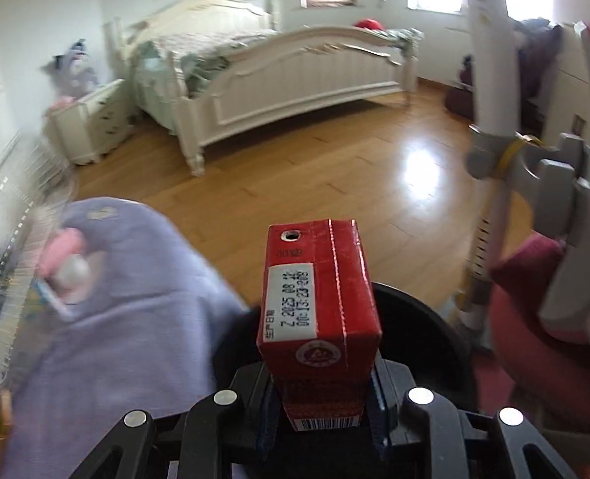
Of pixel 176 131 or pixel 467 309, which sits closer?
pixel 467 309

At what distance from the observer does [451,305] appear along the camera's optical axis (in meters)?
0.652

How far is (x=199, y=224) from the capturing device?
1.218m

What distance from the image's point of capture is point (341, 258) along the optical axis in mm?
88

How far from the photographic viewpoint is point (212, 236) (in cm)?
114.4

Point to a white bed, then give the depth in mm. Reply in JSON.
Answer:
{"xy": [282, 78], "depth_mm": 1567}

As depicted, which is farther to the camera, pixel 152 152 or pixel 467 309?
pixel 152 152

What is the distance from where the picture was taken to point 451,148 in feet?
5.261

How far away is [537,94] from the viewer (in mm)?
1744

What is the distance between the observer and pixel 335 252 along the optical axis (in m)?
0.090

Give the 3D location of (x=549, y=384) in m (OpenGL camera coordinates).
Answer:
(0.322, -0.179, -0.246)

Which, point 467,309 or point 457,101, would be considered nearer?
point 467,309

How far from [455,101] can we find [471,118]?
21.3 centimetres

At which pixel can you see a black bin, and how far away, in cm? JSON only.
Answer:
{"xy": [428, 333], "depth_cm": 29.4}

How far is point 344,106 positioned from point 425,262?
1.744 m

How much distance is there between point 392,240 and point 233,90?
44.25 inches

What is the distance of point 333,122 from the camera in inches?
76.80

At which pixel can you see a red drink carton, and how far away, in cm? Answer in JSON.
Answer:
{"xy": [323, 303], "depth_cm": 7.5}

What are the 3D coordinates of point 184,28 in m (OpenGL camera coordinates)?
(-1.230, 2.273, -2.478)

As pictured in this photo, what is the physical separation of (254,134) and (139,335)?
188.2 centimetres
